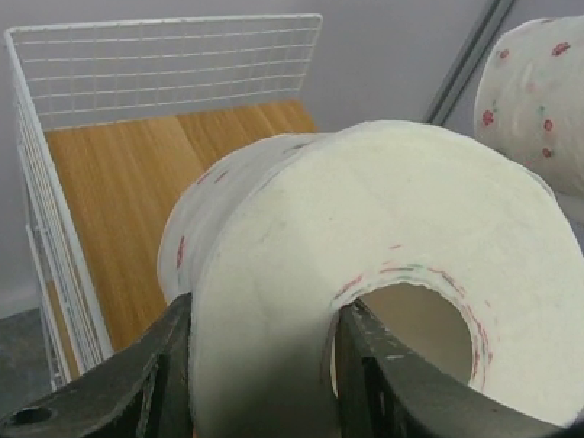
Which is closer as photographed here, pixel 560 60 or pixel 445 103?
pixel 560 60

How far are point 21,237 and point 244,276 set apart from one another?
60.6 cm

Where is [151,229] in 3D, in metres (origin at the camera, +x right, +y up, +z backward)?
(-0.078, -0.006, -0.312)

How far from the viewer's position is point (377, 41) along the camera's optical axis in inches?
29.48

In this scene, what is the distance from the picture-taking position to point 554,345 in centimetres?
14.5

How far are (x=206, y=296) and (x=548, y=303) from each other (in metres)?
0.09

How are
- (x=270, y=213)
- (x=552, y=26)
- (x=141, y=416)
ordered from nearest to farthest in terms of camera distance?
(x=141, y=416) < (x=270, y=213) < (x=552, y=26)

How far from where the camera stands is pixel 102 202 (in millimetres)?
316

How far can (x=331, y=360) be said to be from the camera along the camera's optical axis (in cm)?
12.9

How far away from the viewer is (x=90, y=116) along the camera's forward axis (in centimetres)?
54.2

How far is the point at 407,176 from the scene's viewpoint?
12.7 cm

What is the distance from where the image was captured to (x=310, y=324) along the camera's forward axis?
0.13 metres

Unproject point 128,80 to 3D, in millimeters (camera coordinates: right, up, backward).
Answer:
(-159, 134, -547)

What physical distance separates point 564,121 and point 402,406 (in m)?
0.28

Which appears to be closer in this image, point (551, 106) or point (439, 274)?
point (439, 274)

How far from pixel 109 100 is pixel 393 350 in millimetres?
500

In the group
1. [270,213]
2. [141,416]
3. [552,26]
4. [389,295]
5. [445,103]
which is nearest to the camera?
[141,416]

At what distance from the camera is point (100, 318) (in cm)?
19.7

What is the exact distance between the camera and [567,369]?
0.15 meters

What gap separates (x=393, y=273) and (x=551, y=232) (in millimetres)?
42

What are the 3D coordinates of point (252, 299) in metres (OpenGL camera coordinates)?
(-0.008, -0.017, -0.122)

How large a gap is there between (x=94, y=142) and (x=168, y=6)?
0.812 ft
